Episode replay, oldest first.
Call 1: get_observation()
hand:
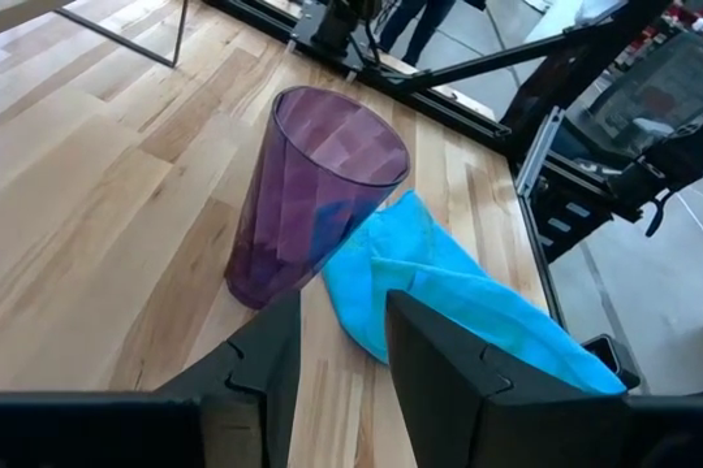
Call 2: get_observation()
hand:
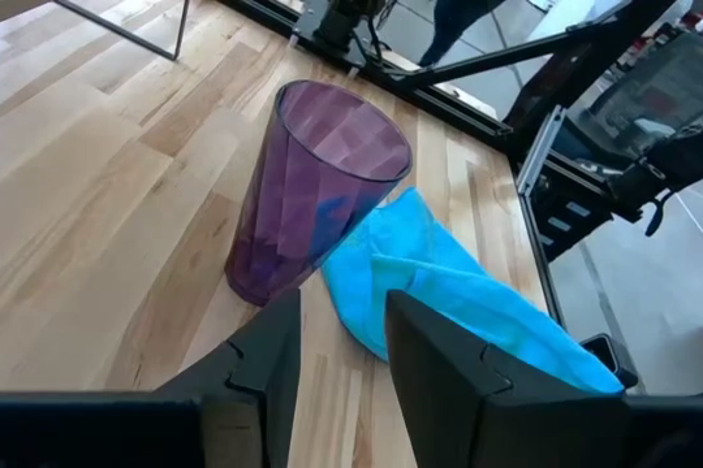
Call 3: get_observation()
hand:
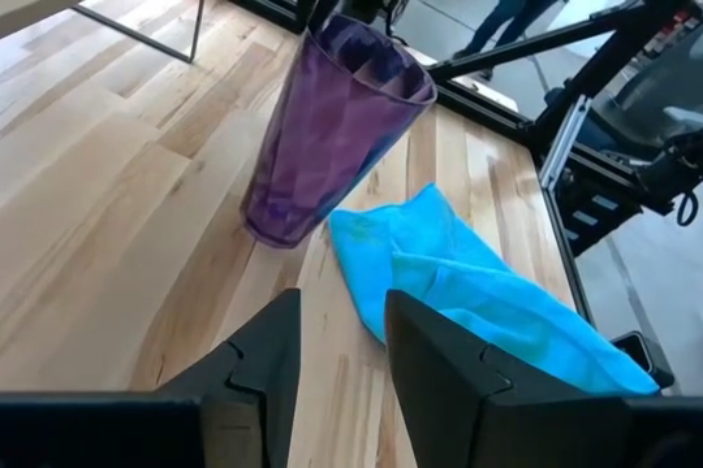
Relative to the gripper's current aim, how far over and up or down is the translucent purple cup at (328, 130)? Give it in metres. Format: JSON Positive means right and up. {"right_m": 0.000, "up_m": 0.029}
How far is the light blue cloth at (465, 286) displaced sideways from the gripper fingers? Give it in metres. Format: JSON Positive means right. {"right_m": 0.132}
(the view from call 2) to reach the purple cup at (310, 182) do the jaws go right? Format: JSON {"answer": false}
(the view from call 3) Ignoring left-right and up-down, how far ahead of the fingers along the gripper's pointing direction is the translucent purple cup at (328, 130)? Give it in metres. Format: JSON {"answer_m": 0.164}
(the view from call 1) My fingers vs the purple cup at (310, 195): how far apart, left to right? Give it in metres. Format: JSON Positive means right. {"right_m": -0.011}
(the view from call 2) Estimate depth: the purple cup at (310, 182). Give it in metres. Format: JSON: {"answer_m": 0.235}
